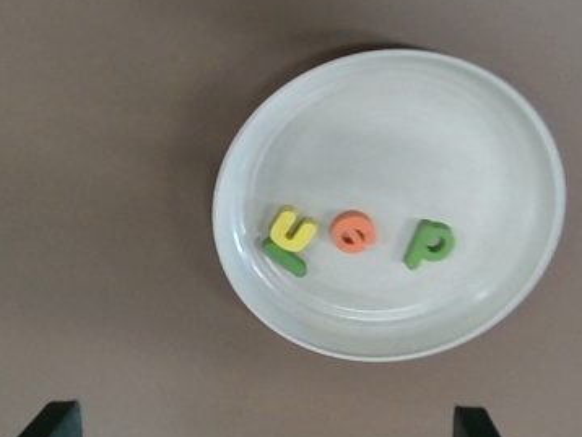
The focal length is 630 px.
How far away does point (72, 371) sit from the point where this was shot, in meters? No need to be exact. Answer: It's roughly 0.44m from the lens.
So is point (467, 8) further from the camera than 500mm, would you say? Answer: No
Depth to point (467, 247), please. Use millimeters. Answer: Roughly 386mm.
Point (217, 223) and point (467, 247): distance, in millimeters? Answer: ~154mm
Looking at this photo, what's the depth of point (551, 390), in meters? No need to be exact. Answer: 0.44m from the camera.
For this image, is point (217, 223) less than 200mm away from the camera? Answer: No
